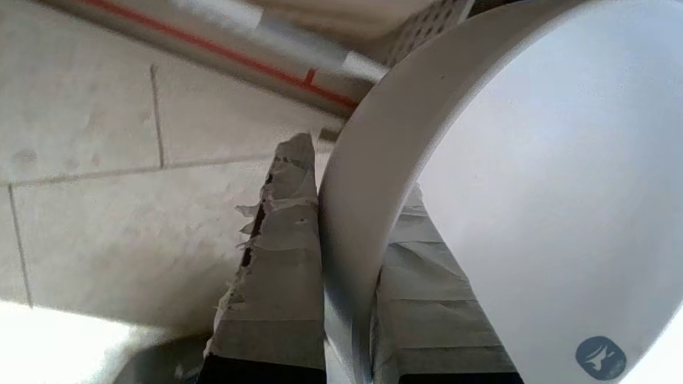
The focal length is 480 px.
Operator: How far is the surface at (127,216) away from the surface at (160,248) in meters? Answer in JSON.
Robot: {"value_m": 0.063}
Operator: The tiled floor at (100,204) is how far from the camera in meters? Answer in JSON.
Robot: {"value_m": 0.587}
Operator: Depth-wise, which is further back, the surface at (282,37) or the surface at (160,248)? Answer in JSON.
Robot: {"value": "surface at (160,248)"}
Operator: How far away does the surface at (122,257) sit from the point where this was shot in meters? Answer in JSON.
Robot: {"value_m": 0.612}
Operator: For the log: distance between the tiled floor at (100,204) and the surface at (52,199) in meters? Answer in JSON.
Robot: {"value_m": 0.057}
